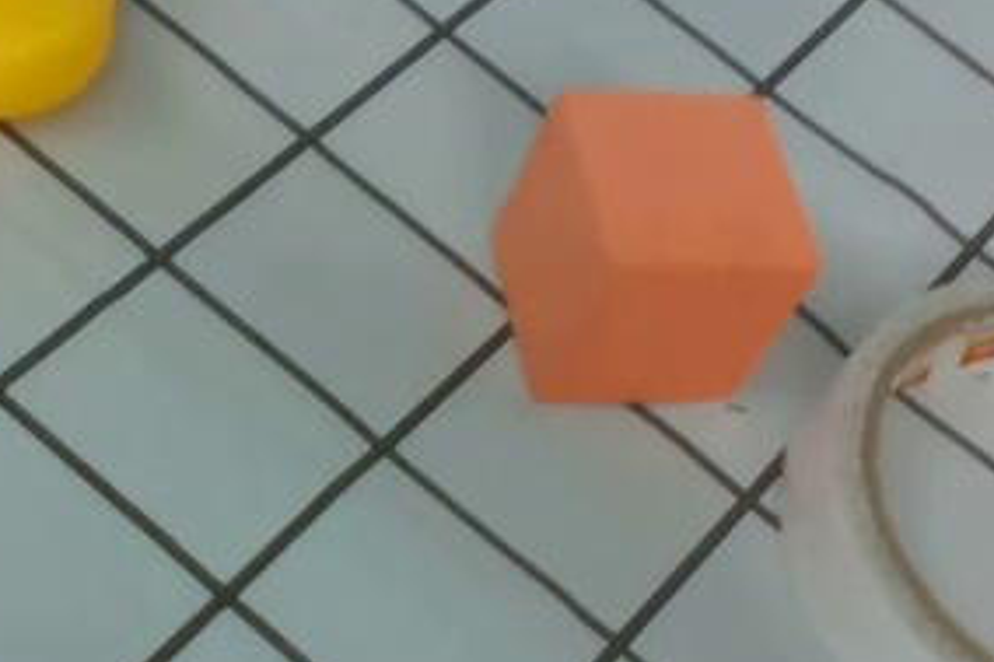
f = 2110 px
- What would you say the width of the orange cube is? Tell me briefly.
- About 2.1 inches, judging by the image.
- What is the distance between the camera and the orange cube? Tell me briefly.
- Around 12.7 inches.
